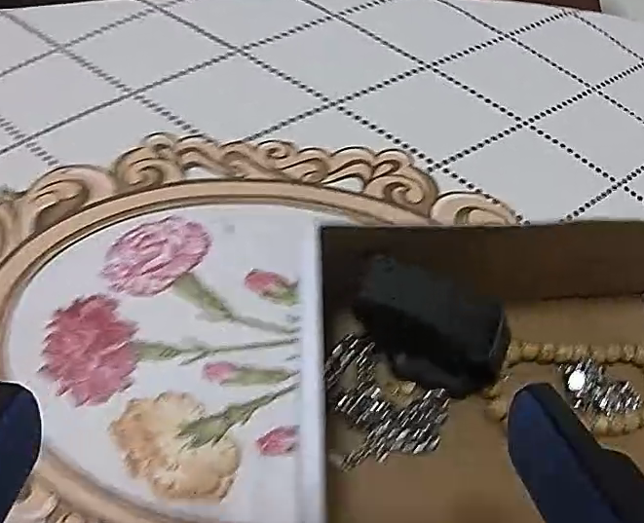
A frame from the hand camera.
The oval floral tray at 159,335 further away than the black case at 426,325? Yes.
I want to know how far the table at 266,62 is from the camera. About 30.9cm.
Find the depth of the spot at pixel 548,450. About 9.8cm.
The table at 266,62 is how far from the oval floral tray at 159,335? About 15.8cm.
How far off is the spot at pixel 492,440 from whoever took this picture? About 23.3cm.
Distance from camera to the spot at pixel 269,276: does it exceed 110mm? Yes.
